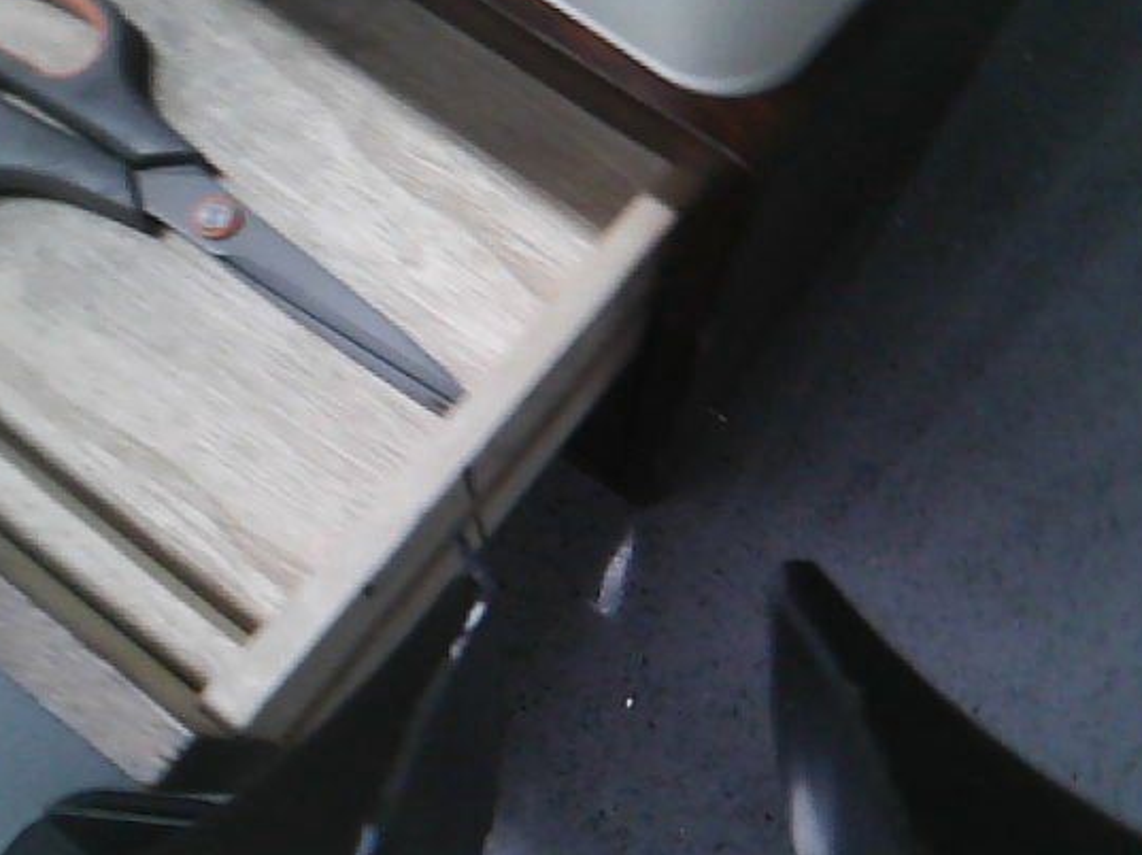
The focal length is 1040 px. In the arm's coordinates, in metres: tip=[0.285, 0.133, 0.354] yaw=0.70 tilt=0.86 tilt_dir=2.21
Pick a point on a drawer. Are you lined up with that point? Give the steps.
Drawer: pixel (205, 517)
Going straight down, the gripper lands at: (588, 820)
Offset right in the image ≈ -0.084 m
Offset up in the image ≈ 0.050 m
Image right, in the arm's axes = (cos(yaw), sin(yaw)) = (cos(0.70), sin(0.70)) = (0.765, 0.644)
Image up, in the arm's axes = (-sin(yaw), cos(yaw)) = (-0.644, 0.765)
Move = offset right × image right + offset up × image up = -0.084 × (0.765, 0.644) + 0.050 × (-0.644, 0.765) = (-0.096, -0.016) m
Target = tip + move = (0.285, 0.133) + (-0.096, -0.016) = (0.189, 0.117) m
Length of the move = √((-0.096)² + (-0.016)²) = 0.097 m
Lined up (within 0.02 m)? 0.097 ≥ 0.02, so no
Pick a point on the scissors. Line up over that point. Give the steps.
Scissors: pixel (124, 166)
Going straight down, the gripper lands at: (588, 820)
Offset right in the image ≈ -0.113 m
Offset up in the image ≈ 0.133 m
Image right, in the arm's axes = (cos(yaw), sin(yaw)) = (cos(0.70), sin(0.70)) = (0.765, 0.644)
Image up, in the arm's axes = (-sin(yaw), cos(yaw)) = (-0.644, 0.765)
Move = offset right × image right + offset up × image up = -0.113 × (0.765, 0.644) + 0.133 × (-0.644, 0.765) = (-0.172, 0.029) m
Target = tip + move = (0.285, 0.133) + (-0.172, 0.029) = (0.113, 0.162) m
Length of the move = √((-0.172)² + 0.029²) = 0.174 m
Already lined up (within 0.02 m)? 0.174 ≥ 0.02, so no
